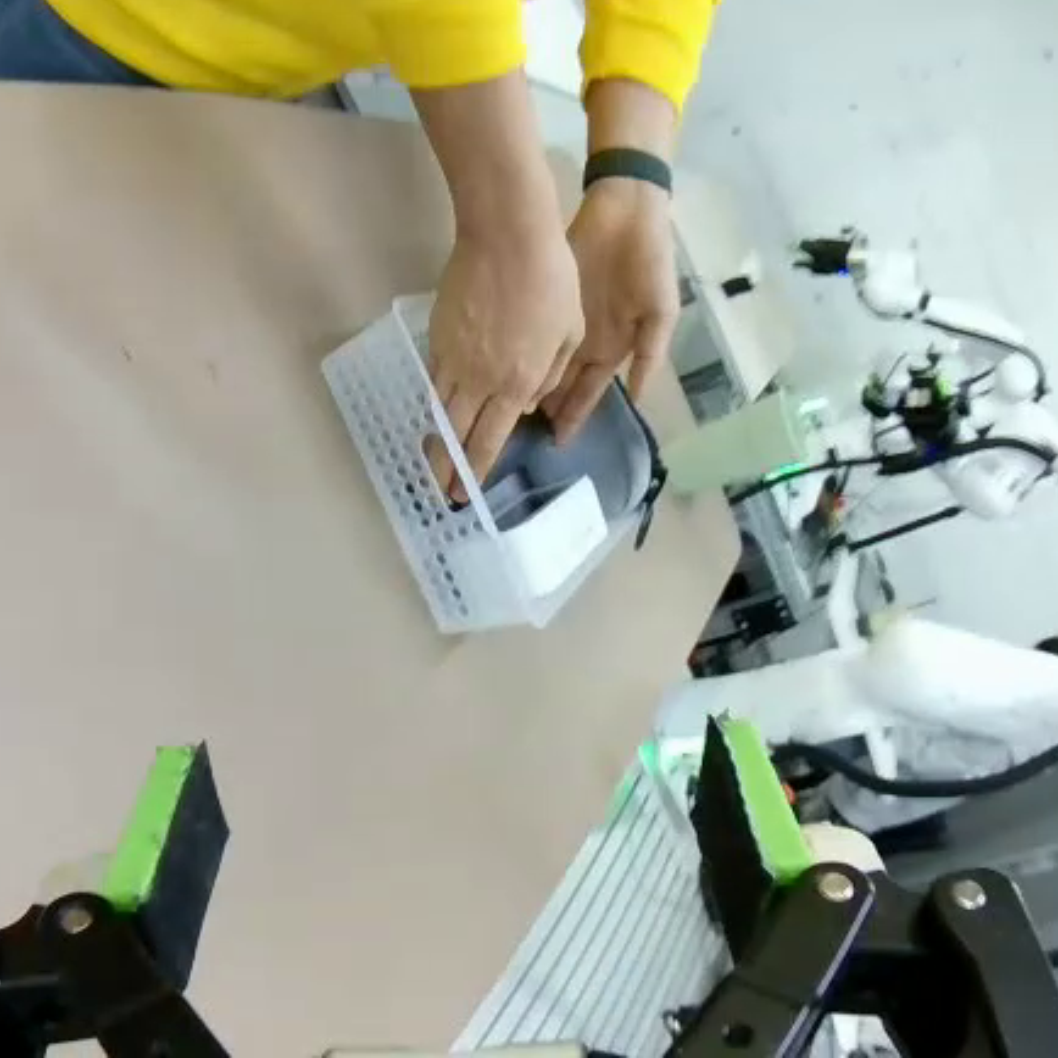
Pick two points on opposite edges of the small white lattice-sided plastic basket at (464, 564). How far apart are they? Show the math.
Actual size ≈ 21.3 cm
Opposite edges: (333, 351), (562, 601)
Size in the image = √((562 - 333)² + (601 - 351)²) = 339 px
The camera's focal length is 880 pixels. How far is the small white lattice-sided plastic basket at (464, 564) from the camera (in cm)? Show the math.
Distance = focal length · actual size / size in the image = 880 · 21.3 / 339 = 55.3 cm
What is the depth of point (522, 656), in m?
0.643
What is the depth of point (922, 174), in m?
2.610
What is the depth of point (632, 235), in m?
0.558
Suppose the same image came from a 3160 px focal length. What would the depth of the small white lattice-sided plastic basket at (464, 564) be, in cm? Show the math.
Distance = focal length · actual size / size in the image = 3160 · 21.3 / 339 = 198.5 cm
